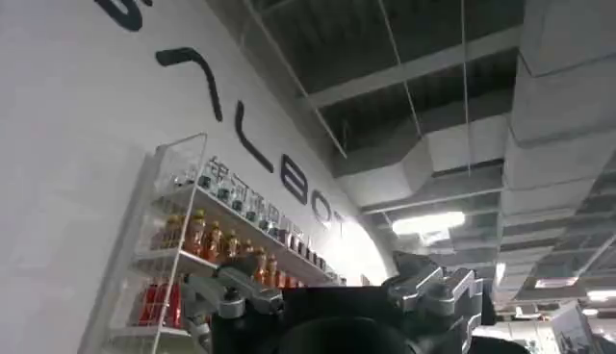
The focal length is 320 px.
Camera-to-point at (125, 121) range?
around 1.70 m
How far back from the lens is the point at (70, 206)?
around 1.35 m
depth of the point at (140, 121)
around 1.79 m
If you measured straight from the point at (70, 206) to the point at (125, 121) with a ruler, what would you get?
around 0.56 m
